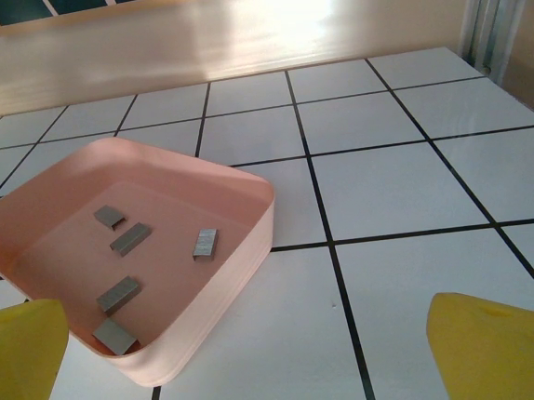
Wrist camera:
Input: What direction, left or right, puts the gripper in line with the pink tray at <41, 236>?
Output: left
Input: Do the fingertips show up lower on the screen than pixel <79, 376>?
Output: no
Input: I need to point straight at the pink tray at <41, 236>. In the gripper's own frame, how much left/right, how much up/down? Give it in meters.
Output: left 0.153, down 0.093
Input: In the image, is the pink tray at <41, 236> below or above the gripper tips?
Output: above
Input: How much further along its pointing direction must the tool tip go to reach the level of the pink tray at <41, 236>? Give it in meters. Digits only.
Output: 0.165
